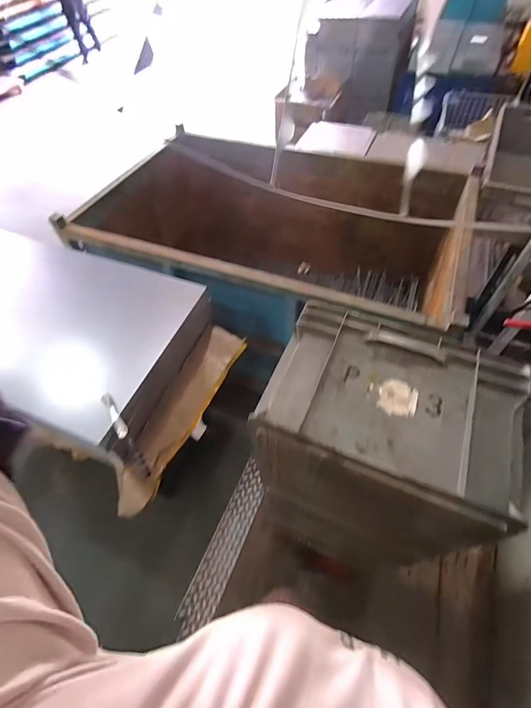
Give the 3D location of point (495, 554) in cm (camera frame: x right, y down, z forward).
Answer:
(80.7, 70.1, 122.8)

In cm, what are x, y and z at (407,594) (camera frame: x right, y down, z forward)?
(46.3, 78.4, 114.6)

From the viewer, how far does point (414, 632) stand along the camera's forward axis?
3.529 ft

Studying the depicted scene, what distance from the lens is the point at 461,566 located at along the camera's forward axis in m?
1.23

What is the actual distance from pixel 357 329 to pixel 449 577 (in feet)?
3.64

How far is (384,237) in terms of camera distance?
206.9 cm

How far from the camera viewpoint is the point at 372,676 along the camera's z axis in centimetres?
25.7

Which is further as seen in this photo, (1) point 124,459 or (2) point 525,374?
(1) point 124,459

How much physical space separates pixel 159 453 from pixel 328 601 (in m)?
0.74

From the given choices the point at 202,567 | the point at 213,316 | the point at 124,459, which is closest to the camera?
the point at 124,459

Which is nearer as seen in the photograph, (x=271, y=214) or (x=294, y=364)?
(x=294, y=364)

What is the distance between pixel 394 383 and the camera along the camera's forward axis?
57.6cm

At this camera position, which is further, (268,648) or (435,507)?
(435,507)

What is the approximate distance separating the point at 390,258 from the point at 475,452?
1.84m

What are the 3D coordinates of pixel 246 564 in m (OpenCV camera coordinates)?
(-0.070, 0.760, 1.269)

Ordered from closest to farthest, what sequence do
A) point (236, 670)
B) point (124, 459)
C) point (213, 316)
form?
point (236, 670) < point (124, 459) < point (213, 316)

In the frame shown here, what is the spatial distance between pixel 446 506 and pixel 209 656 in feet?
1.21

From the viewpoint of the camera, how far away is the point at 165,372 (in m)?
1.14

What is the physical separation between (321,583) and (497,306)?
1.51 meters

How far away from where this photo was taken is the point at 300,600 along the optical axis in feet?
3.88

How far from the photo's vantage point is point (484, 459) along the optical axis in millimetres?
488

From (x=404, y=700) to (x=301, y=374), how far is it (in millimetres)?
402

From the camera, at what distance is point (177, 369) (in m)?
1.21
